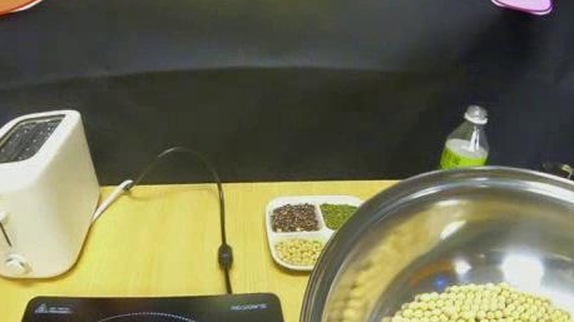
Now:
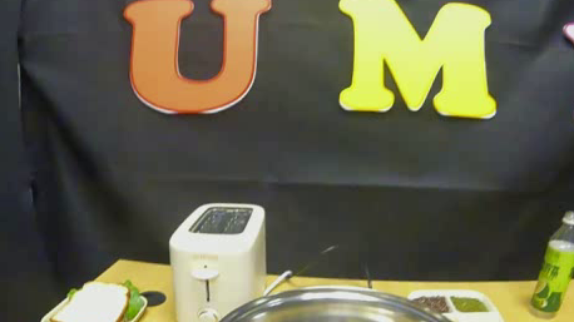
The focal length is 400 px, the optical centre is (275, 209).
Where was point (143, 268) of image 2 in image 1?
out of view
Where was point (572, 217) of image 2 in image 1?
[477, 114]
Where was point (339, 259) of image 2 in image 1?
[181, 161]
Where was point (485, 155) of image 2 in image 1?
[369, 32]
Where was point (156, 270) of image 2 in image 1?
out of view
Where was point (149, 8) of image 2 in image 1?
out of view
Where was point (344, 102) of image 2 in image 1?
out of view
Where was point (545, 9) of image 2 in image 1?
out of view
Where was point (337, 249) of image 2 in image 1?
[186, 151]
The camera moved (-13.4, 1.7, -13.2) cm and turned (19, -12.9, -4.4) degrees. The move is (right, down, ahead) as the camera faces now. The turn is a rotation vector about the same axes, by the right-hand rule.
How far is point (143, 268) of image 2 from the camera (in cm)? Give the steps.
Match in image 1: out of view, so can't triangulate
Estimated depth ≈ 80.2 cm
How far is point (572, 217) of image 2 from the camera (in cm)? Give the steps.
Match in image 1: (477, 114)
Lens distortion: too large to triangulate
Estimated depth ≈ 55.6 cm
